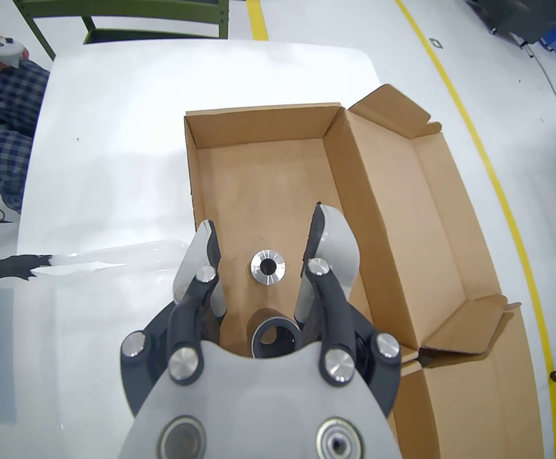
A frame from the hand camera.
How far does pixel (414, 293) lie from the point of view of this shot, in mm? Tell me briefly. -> Pixel (414, 293) has a depth from the camera of 229 millimetres.
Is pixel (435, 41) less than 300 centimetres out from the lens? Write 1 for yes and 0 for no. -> 1
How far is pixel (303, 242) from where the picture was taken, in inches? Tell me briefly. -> The depth of pixel (303, 242) is 11.3 inches.
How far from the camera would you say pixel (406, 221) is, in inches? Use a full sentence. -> Relative to the camera, pixel (406, 221) sits at a depth of 10.5 inches.
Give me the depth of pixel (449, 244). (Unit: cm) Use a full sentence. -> Seen from the camera, pixel (449, 244) lies at a depth of 33.8 centimetres.
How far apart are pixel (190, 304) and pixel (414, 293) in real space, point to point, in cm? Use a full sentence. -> A string stretched from pixel (190, 304) to pixel (414, 293) would measure 25.2 centimetres.
